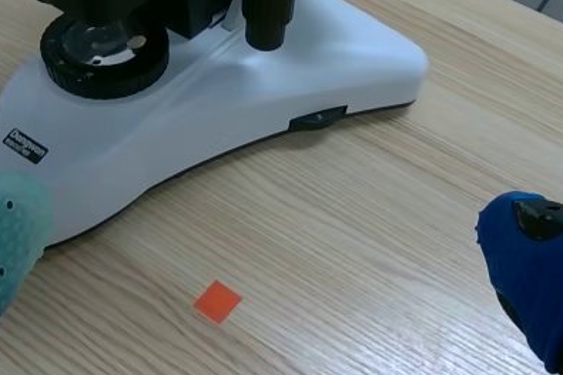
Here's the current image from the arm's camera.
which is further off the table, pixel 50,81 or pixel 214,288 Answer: pixel 50,81
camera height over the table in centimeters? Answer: 29.1
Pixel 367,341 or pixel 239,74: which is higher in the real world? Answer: pixel 239,74
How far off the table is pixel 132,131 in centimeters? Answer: 6.3
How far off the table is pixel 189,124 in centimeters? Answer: 5.1
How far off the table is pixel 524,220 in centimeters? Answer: 21.1
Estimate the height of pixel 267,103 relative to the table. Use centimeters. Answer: 4.5
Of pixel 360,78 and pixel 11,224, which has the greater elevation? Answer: pixel 11,224
